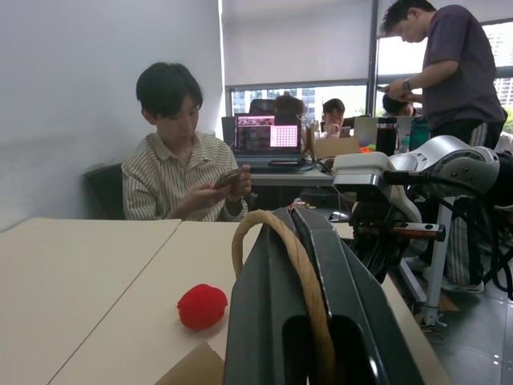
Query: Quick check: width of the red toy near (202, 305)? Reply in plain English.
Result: Approximately 6.5 centimeters.
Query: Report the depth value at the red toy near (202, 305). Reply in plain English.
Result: The red toy near (202, 305) sits about 41.3 centimeters away.
